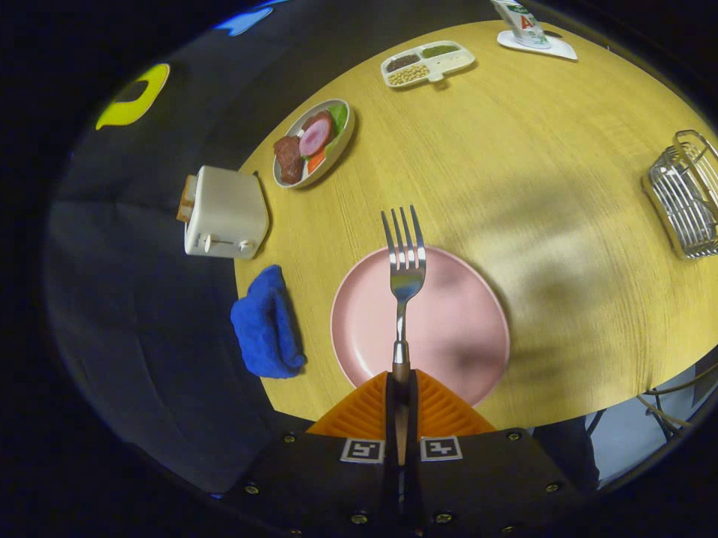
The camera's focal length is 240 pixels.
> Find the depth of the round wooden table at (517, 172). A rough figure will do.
The camera sees the round wooden table at (517, 172) at a depth of 19cm.
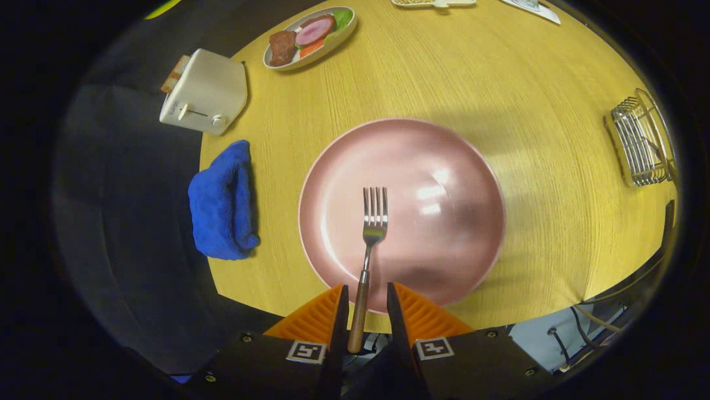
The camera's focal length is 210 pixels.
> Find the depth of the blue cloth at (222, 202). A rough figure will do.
The camera sees the blue cloth at (222, 202) at a depth of 26cm.
